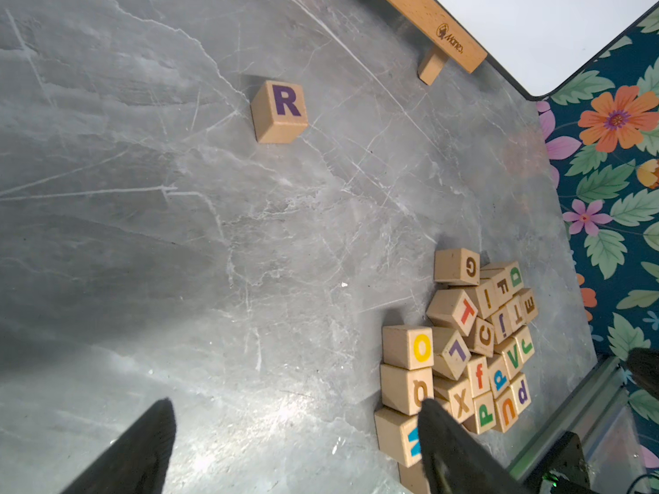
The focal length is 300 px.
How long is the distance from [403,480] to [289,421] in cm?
12.1

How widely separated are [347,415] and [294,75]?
0.856 ft

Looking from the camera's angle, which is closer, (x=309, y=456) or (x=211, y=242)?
(x=211, y=242)

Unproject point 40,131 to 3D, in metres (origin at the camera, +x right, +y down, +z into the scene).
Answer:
(-0.156, -0.058, 0.145)

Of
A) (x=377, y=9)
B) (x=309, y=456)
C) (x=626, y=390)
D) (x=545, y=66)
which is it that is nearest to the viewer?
(x=309, y=456)

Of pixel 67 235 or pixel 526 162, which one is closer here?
pixel 67 235

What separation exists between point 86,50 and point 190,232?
0.116 metres

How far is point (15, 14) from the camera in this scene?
0.145m

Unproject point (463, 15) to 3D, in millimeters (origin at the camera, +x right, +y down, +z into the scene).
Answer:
(126, -208, 297)

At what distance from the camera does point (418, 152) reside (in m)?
0.327

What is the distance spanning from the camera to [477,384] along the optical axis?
0.930ft

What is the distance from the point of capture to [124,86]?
17.1 centimetres

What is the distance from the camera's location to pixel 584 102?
1.730 feet

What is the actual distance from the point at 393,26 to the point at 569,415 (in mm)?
511

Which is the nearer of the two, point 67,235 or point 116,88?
point 67,235

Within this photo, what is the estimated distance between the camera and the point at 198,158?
19.2 cm

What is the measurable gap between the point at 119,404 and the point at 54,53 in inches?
7.41

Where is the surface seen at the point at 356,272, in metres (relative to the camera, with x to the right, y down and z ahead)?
(0.021, 0.021, 0.257)

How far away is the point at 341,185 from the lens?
10.24 inches

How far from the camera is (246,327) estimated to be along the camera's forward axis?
19.7 centimetres

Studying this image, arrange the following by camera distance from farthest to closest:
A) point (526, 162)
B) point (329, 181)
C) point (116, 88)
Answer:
1. point (526, 162)
2. point (329, 181)
3. point (116, 88)

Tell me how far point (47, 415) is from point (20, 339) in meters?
0.038

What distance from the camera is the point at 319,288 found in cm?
23.4
